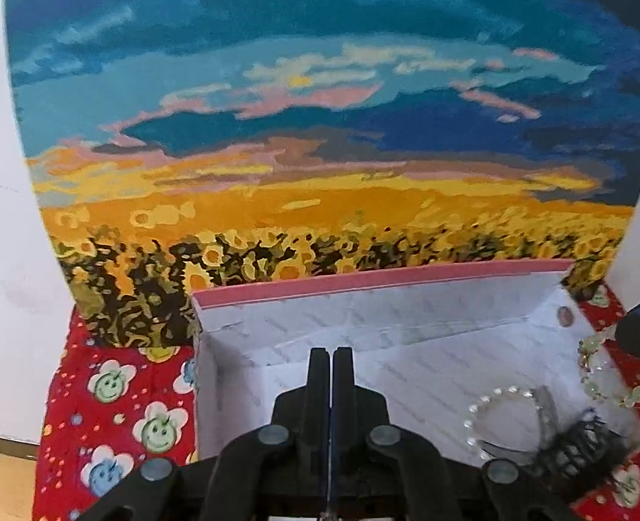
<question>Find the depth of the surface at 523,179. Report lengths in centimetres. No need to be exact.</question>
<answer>About 23 centimetres from the camera.</answer>
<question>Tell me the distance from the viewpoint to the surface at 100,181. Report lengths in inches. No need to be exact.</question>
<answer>7 inches from the camera.</answer>
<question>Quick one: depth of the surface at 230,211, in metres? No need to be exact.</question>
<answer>0.22 metres.</answer>
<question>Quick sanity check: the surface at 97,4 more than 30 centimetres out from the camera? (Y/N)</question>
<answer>N</answer>
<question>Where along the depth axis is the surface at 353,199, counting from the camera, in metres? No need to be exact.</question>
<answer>0.22 metres, roughly.</answer>
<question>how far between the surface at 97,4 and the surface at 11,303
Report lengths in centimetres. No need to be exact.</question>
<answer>It comes to 32 centimetres.</answer>
